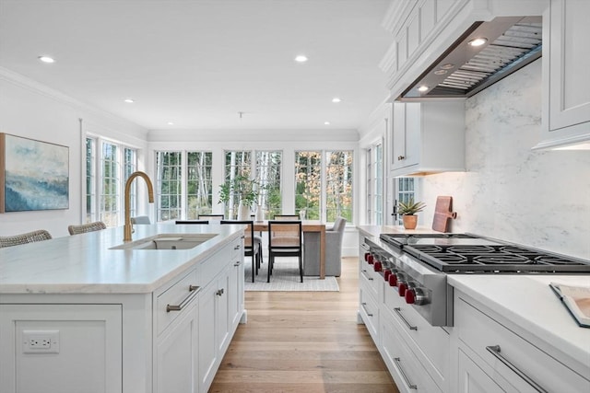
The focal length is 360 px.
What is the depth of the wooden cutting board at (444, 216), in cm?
279.4
